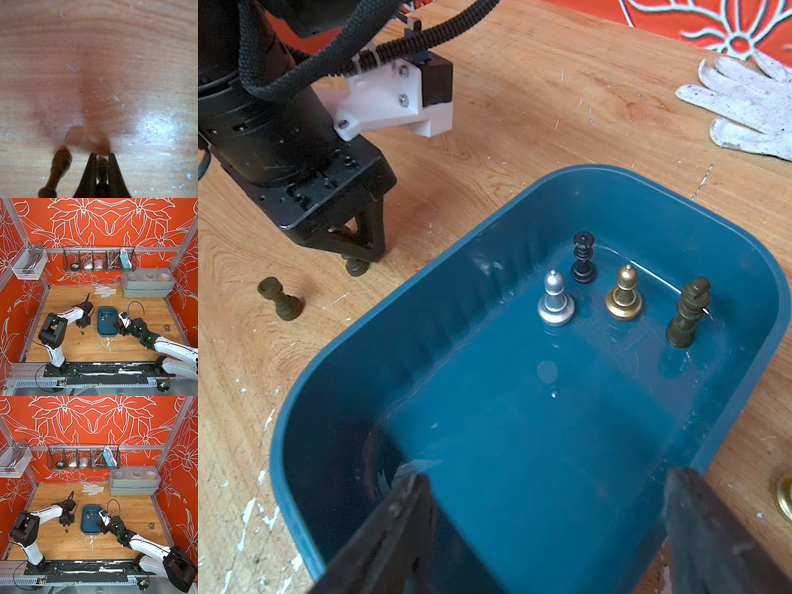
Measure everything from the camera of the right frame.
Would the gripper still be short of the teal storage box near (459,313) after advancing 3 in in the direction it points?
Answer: Yep.
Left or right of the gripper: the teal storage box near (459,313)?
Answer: Left.
